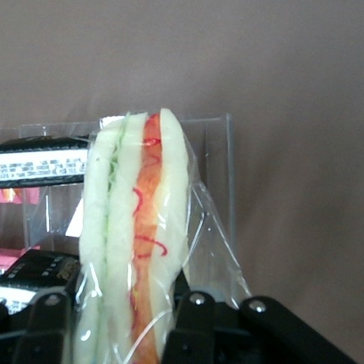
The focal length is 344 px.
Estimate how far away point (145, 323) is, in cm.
11.7
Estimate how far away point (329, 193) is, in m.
0.336
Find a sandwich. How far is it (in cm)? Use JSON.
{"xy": [134, 239], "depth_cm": 13.6}
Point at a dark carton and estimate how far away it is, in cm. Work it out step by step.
Pixel: (35, 164)
Endpoints: (34, 137), (36, 187)
Size in pixels = sqrt((36 - 34)^2 + (187 - 137)^2) = 50 px
Physical size: about 3.3 cm
Depth = focal length * physical size / size in pixels = 344 * 3.3 / 50 = 22.7 cm
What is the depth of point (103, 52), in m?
0.353
